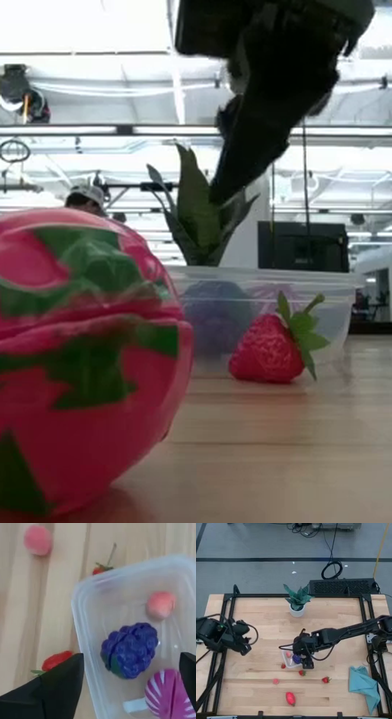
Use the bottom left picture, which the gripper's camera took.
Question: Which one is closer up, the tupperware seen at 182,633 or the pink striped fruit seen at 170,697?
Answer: The pink striped fruit.

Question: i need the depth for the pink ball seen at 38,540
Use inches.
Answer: 8.4 inches.

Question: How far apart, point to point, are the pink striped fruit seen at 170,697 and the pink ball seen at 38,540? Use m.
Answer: 0.219 meters.

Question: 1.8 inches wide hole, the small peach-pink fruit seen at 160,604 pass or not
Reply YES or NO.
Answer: YES.

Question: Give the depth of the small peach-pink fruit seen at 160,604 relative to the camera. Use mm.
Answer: 190 millimeters.

